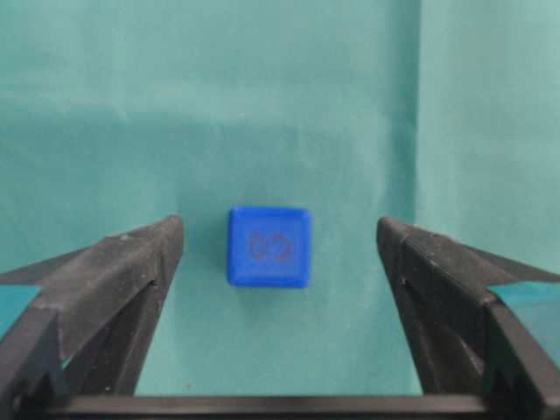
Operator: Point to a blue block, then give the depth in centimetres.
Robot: (269, 248), 25.9 cm
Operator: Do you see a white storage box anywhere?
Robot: Nope
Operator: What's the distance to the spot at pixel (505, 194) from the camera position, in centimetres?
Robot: 30.6 cm
